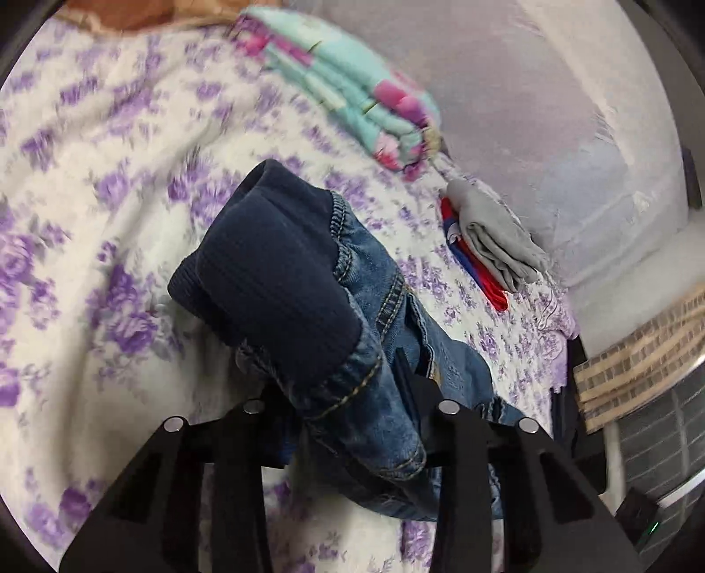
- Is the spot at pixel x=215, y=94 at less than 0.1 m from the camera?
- No.
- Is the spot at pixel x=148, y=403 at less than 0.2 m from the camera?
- Yes.
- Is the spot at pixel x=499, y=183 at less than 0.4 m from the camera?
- No.
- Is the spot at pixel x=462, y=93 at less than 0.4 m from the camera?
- No.
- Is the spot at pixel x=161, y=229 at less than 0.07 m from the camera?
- No.
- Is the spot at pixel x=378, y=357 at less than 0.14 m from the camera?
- Yes.
